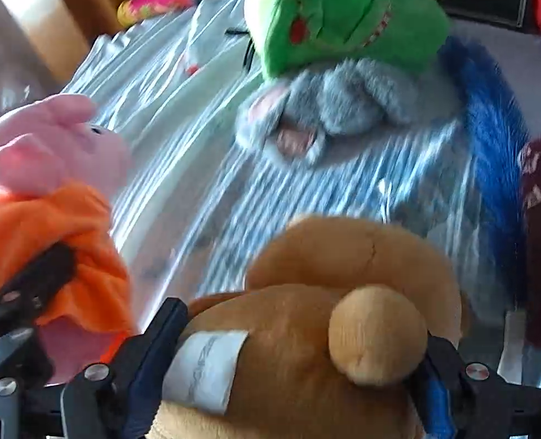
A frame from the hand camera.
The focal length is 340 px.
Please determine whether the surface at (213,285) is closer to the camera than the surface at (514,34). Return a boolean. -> true
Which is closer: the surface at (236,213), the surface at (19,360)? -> the surface at (19,360)
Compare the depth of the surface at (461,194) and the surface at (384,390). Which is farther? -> the surface at (461,194)
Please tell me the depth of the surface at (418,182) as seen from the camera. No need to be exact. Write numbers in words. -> two hundred seventy-two millimetres
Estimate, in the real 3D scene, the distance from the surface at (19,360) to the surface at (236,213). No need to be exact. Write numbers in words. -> two hundred forty-five millimetres
